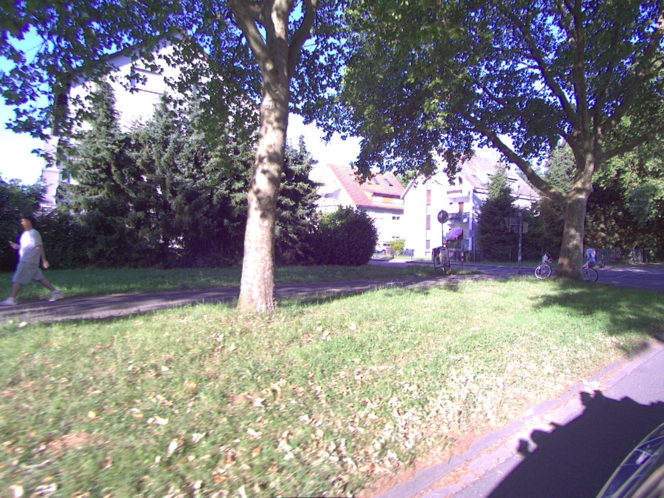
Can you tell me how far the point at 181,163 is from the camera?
2059 cm

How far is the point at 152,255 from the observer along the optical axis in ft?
64.7

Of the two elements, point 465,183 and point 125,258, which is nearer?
point 125,258

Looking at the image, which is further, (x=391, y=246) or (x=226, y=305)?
(x=391, y=246)

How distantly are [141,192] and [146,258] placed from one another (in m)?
3.16

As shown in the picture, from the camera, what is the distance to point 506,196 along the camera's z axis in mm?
39042

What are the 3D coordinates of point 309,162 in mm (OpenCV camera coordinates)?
(-1483, -5357, 26473)

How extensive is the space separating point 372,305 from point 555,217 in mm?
42671

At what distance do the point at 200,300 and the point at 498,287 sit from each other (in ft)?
26.6

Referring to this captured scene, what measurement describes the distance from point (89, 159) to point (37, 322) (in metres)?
15.0

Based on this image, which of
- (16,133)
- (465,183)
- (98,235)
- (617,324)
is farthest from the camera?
(465,183)

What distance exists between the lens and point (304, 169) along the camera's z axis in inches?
1042

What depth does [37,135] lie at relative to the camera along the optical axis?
29.1 ft

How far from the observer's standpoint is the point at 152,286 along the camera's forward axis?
10186 mm

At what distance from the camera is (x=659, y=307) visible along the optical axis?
9211 mm

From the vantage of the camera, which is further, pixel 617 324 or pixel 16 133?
pixel 16 133

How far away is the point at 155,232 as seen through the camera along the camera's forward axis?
1979 centimetres

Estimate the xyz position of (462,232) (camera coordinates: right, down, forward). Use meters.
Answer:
(13.67, -1.68, 43.87)

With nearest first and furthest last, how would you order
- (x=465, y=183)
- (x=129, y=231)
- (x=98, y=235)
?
(x=98, y=235), (x=129, y=231), (x=465, y=183)

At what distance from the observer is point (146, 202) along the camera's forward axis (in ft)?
66.5

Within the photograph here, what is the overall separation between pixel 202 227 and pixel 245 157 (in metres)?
5.34

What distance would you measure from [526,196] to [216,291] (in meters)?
46.7

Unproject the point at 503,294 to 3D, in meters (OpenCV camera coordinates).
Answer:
(4.36, 1.11, 10.67)
